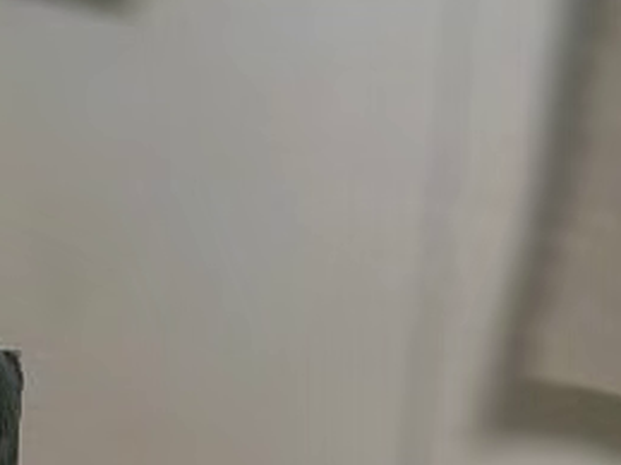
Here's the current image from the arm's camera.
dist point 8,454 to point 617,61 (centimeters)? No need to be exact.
39 centimetres

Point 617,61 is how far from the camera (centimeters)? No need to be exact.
44 centimetres

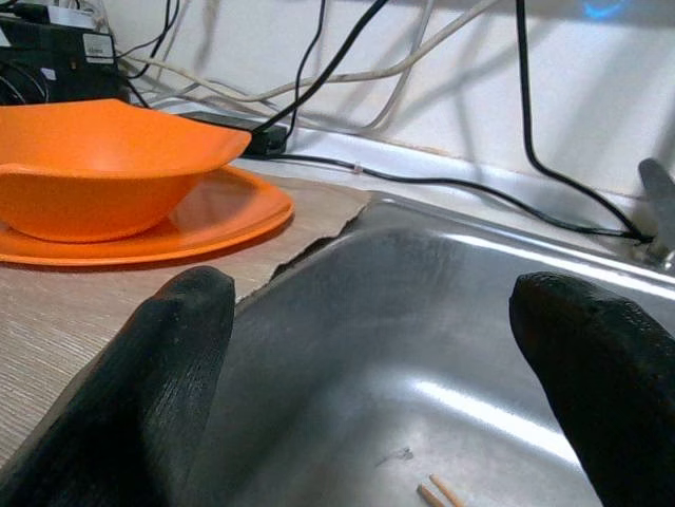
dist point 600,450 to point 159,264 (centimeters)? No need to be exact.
21 centimetres

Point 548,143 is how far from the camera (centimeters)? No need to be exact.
41 centimetres

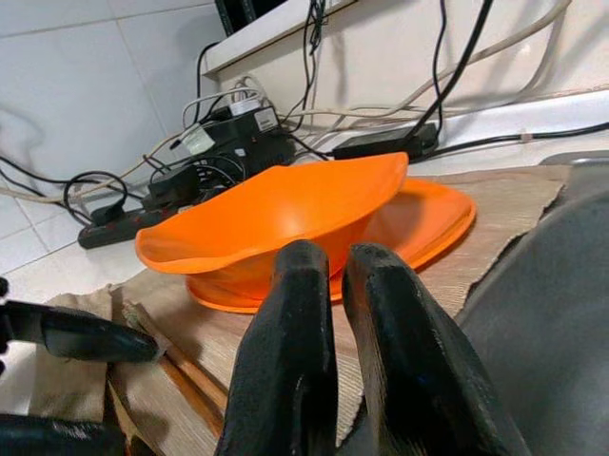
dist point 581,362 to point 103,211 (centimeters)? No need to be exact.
63 centimetres

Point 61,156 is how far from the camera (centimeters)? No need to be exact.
66 centimetres

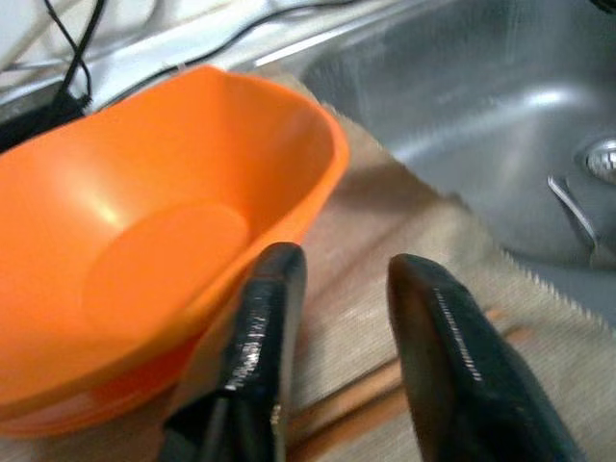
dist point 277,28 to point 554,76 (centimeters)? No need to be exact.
38 centimetres

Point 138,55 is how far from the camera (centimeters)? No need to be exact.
40 centimetres

